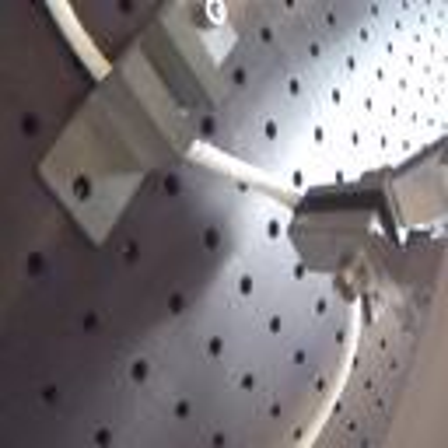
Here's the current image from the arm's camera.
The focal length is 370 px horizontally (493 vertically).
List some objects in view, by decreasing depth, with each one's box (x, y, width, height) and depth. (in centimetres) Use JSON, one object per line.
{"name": "metal bracket", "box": [38, 0, 200, 245], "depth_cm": 11.2}
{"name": "white rope", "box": [46, 0, 66, 80], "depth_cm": 11.1}

